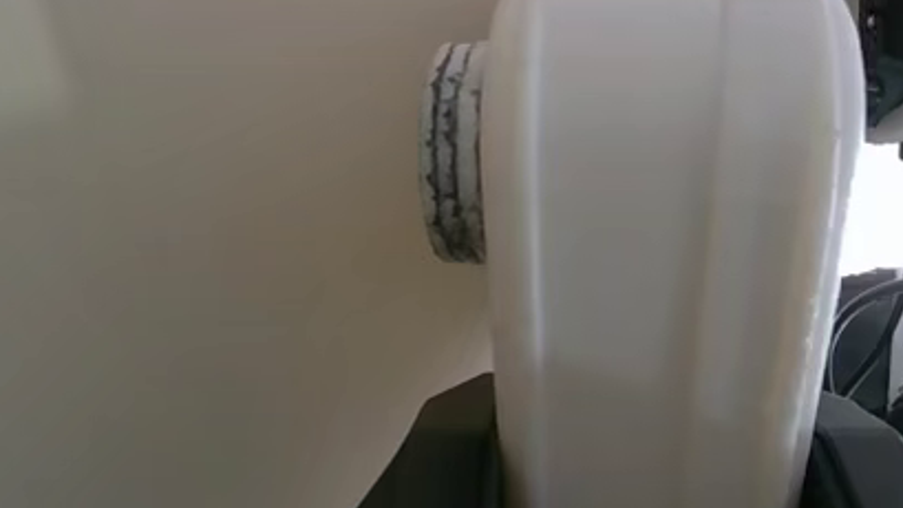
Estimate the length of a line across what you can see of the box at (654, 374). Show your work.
Real size: about 2.4 cm
Endpoints: (495, 374), (822, 374)
Size in pixels = 822 - 495 = 327 px
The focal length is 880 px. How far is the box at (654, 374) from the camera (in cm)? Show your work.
Distance from the camera = focal length * real size / size in pixels = 880 * 2.4 / 327 = 6.5 cm
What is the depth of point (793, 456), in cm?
6.6
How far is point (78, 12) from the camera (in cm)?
8.0
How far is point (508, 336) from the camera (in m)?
0.065
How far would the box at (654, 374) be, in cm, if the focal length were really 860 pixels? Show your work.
Distance from the camera = focal length * real size / size in pixels = 860 * 2.4 / 327 = 6.3 cm
